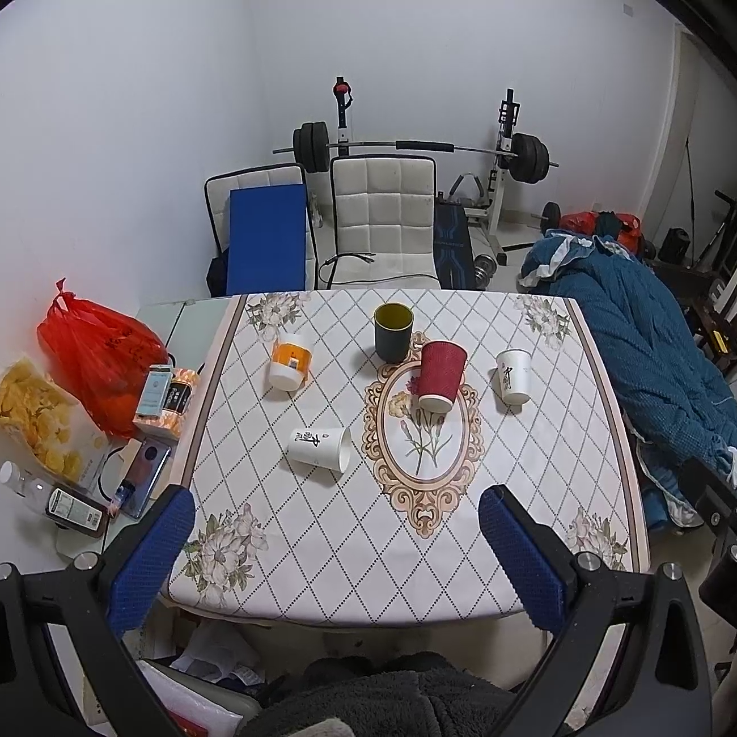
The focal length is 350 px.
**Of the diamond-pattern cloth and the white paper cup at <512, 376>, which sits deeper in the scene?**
The white paper cup

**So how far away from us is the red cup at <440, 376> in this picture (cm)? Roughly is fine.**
Around 56 cm

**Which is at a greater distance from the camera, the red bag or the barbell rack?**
The barbell rack

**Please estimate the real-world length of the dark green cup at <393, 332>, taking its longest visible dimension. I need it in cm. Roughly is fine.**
Around 11 cm

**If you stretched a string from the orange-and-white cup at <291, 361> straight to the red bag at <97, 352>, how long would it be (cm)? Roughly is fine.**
Around 38 cm

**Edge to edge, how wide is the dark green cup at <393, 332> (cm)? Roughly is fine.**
Around 7 cm

